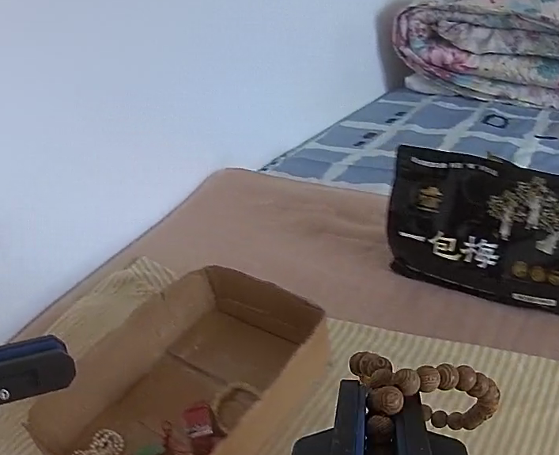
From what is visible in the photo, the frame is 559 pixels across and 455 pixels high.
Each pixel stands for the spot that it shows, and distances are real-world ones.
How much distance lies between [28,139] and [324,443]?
608mm

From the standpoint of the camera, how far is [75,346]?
0.53 m

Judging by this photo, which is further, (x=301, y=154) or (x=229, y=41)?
(x=301, y=154)

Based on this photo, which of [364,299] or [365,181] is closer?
[364,299]

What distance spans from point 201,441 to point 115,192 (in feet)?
1.51

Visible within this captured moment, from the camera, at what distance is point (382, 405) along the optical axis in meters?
0.10

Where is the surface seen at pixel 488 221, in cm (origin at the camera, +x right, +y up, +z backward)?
(21.4, 0.9, -47.0)

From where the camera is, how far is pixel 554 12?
2.966 ft

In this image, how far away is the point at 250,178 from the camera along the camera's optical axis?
2.688ft

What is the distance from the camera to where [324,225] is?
673mm

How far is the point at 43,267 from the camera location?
620 millimetres

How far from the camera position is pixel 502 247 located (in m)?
0.47

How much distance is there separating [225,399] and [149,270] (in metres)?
0.26

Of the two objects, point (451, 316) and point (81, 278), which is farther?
point (81, 278)

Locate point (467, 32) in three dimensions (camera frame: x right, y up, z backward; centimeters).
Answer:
(44.5, 49.3, -107.3)

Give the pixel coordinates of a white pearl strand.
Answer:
(99, 449)

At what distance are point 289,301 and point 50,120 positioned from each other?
1.331 ft

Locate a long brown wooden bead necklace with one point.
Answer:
(429, 381)

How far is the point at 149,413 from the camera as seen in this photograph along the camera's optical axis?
426mm
